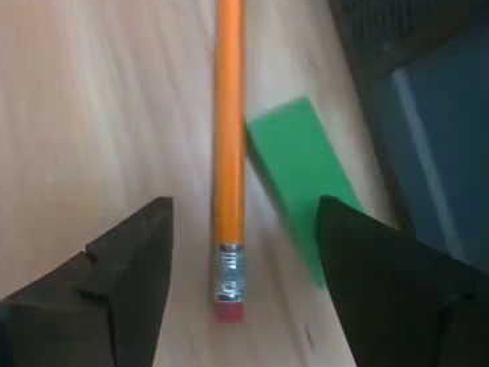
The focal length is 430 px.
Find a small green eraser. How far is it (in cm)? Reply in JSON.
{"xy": [294, 180], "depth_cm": 11.4}
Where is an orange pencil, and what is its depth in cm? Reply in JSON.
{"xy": [228, 98], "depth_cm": 11.6}
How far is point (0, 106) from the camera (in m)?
0.11
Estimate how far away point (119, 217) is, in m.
0.11
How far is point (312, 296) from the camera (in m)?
0.12
